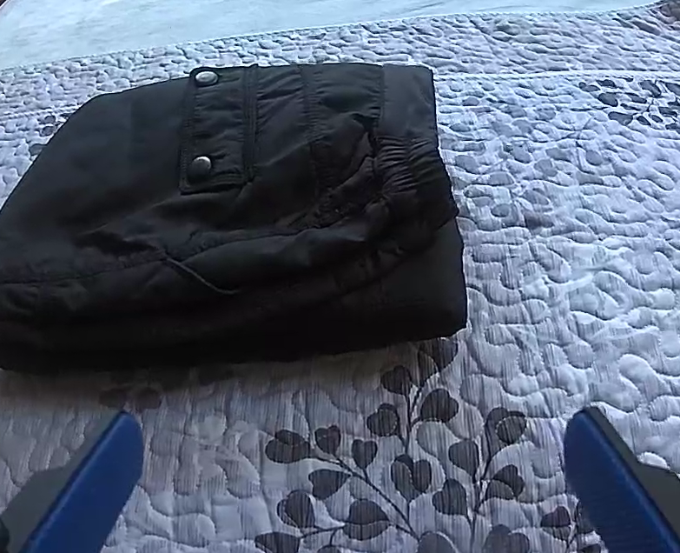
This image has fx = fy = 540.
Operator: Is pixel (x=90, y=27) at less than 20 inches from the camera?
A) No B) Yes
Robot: A)
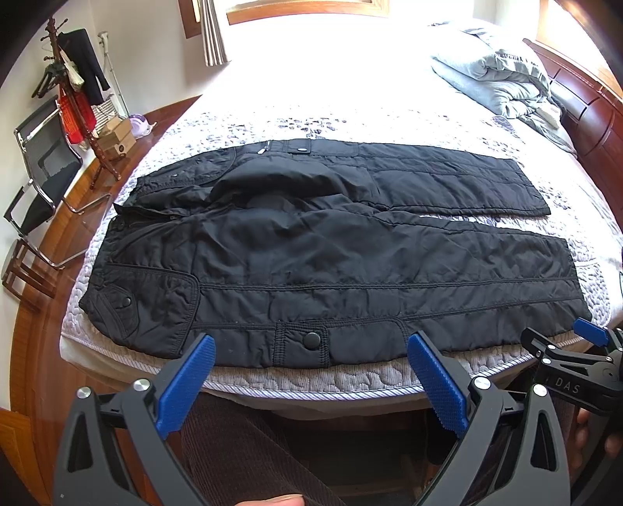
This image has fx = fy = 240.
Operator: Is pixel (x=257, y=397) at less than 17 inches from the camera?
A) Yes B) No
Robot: A)
